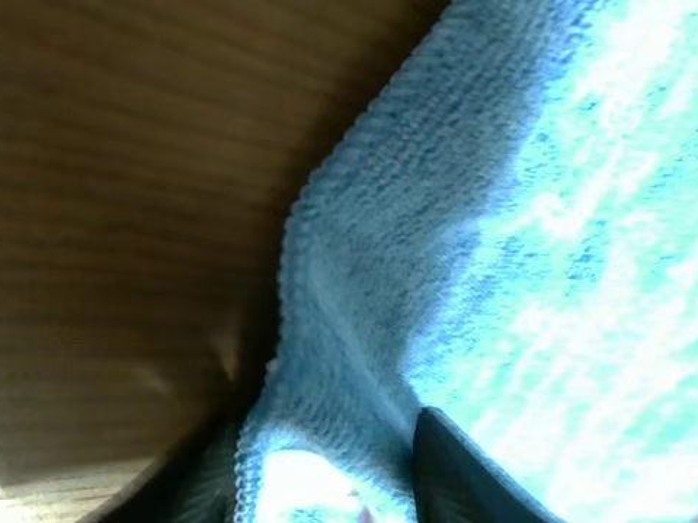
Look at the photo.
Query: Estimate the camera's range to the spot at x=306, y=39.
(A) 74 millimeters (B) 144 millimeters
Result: A
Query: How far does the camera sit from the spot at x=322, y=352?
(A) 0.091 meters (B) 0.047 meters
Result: A
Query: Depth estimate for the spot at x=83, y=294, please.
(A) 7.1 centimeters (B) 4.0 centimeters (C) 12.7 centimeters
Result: A
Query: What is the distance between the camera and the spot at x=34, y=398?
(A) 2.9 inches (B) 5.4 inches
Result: A
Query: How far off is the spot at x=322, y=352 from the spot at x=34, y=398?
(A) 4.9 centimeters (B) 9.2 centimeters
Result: A
